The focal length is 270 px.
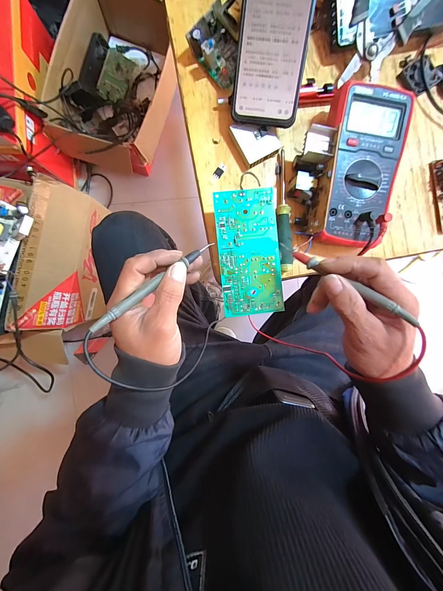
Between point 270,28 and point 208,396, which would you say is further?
point 208,396

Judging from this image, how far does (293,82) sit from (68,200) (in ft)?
1.534

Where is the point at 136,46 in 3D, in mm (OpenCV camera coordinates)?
(-262, -767, 826)

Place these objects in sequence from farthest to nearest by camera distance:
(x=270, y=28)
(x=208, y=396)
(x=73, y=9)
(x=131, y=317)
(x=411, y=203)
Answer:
(x=73, y=9)
(x=208, y=396)
(x=411, y=203)
(x=270, y=28)
(x=131, y=317)

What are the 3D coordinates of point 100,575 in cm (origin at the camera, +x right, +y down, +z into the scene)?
(-9.5, 22.1, 21.2)

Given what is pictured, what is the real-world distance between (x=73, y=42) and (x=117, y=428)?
3.070ft

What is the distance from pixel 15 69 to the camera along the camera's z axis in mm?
594

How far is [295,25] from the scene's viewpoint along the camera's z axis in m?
0.290

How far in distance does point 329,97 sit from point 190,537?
0.497m

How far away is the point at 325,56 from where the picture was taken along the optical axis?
35.4 cm

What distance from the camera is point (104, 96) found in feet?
2.622

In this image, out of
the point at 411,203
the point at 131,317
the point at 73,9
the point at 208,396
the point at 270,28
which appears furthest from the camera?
the point at 73,9

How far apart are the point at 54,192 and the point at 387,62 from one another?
58.4 centimetres

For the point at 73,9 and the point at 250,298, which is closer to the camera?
the point at 250,298

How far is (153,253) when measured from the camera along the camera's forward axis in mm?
255

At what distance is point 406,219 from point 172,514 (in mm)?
450

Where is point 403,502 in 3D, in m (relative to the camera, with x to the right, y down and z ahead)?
(0.162, 0.185, 0.239)

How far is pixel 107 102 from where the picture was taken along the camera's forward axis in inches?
32.01

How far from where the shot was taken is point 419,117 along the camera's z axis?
36.1cm

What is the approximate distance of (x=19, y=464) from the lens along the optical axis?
33.53 inches

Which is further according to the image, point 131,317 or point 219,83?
point 219,83

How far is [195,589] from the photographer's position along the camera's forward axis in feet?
0.623

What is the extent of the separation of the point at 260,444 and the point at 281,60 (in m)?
0.420
